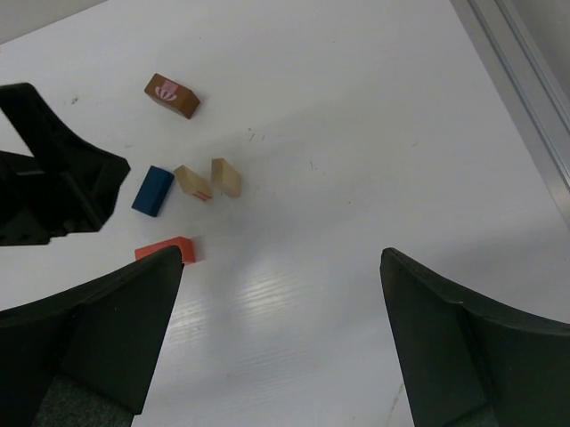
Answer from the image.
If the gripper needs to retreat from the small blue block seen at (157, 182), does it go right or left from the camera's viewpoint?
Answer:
Right
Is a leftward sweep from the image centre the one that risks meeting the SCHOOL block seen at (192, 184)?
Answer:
Yes
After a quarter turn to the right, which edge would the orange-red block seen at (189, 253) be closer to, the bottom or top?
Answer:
Top
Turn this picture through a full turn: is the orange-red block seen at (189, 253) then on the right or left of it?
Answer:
Left
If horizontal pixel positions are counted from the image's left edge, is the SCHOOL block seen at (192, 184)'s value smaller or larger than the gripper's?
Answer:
Smaller
